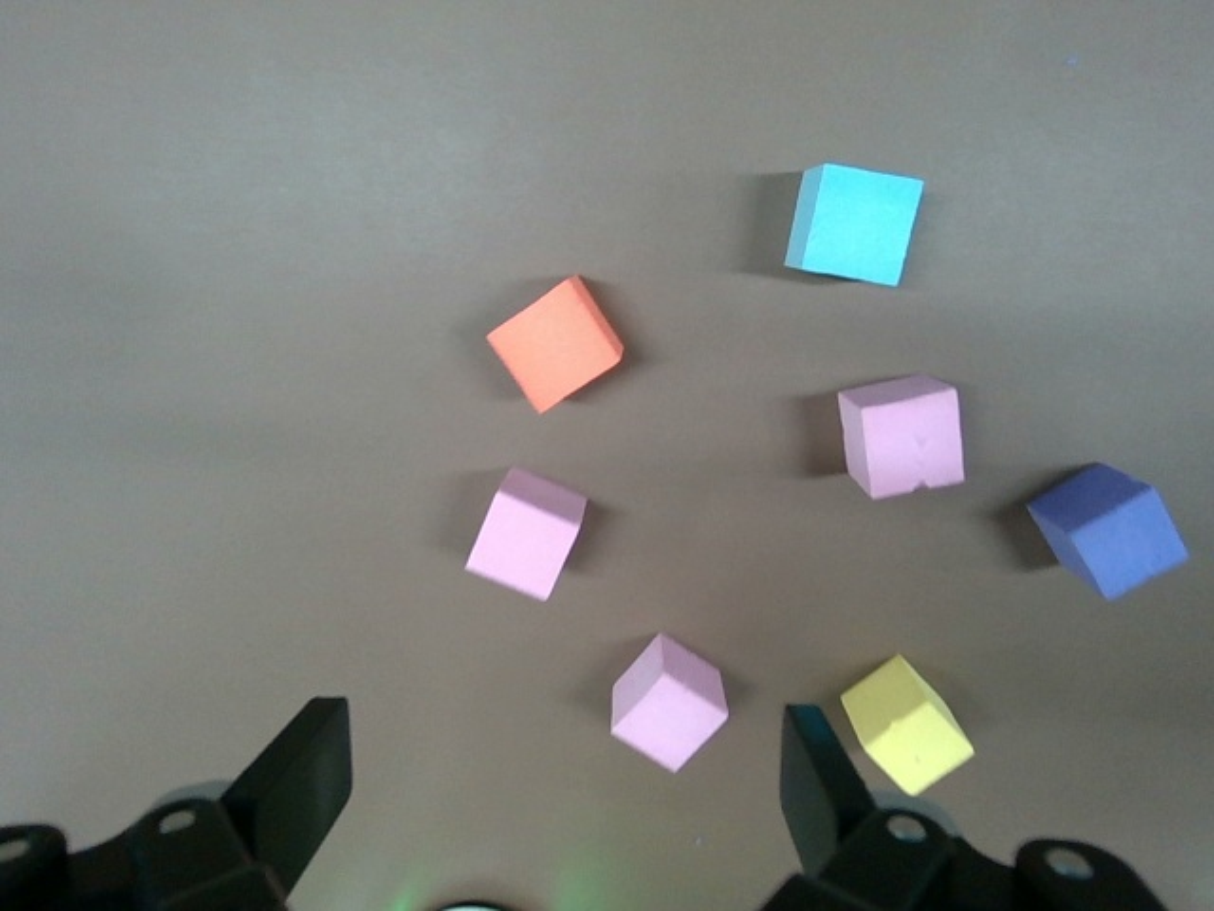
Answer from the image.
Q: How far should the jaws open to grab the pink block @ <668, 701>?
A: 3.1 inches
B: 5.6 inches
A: A
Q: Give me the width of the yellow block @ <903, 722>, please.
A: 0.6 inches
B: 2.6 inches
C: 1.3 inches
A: B
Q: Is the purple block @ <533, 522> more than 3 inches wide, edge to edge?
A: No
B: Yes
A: A
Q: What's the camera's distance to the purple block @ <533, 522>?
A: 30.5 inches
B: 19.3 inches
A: B
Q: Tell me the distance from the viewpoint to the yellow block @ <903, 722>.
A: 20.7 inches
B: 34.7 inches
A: A
